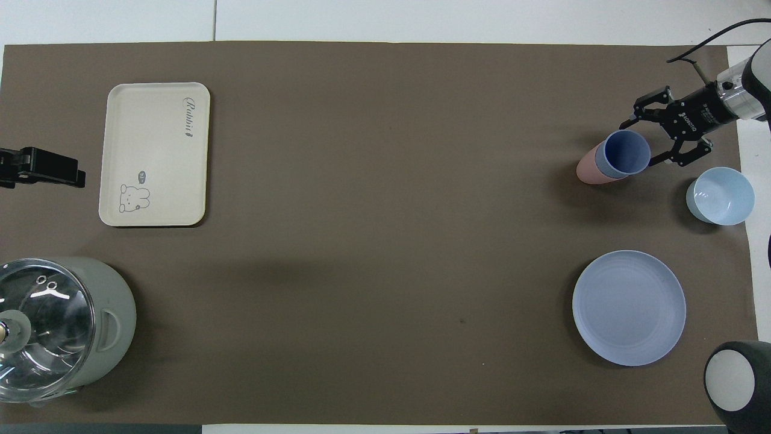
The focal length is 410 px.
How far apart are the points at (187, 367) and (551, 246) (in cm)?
77.2
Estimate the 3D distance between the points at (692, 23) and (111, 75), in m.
1.280
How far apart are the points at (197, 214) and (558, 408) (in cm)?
82.3
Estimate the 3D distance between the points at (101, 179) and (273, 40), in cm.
46.5
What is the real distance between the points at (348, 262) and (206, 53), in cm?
54.6
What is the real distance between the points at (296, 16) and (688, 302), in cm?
101.7
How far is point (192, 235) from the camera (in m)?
0.848
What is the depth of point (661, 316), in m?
0.829
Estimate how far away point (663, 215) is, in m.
0.854
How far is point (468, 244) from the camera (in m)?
0.851
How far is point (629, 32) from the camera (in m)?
0.912
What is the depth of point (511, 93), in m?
0.890
